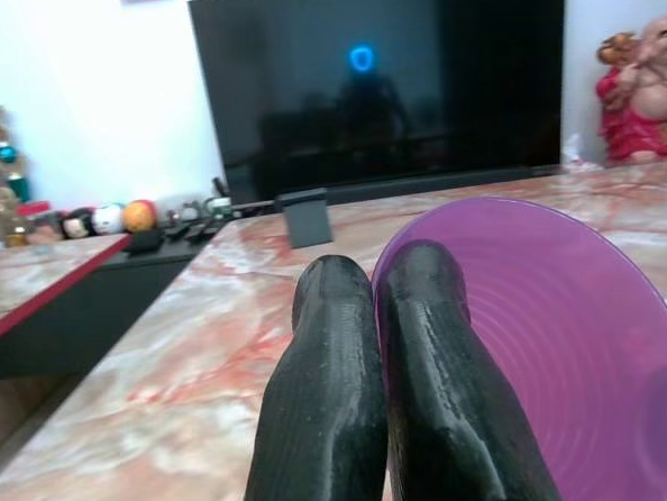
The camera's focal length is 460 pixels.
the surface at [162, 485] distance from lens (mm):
281
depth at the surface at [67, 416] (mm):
370
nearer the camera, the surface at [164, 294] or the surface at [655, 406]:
surface at [655, 406]
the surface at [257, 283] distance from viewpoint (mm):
581
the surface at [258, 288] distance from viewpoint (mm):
568
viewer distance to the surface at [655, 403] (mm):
101
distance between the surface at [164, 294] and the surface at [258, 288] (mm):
129
